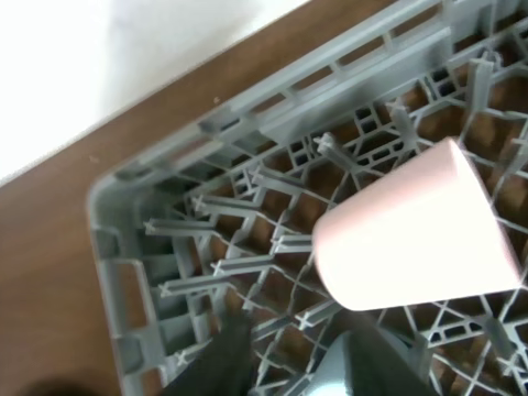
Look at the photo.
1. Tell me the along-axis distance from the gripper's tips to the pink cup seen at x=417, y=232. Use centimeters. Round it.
about 6 centimeters
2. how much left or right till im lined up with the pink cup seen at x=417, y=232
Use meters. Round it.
right: 0.05 meters
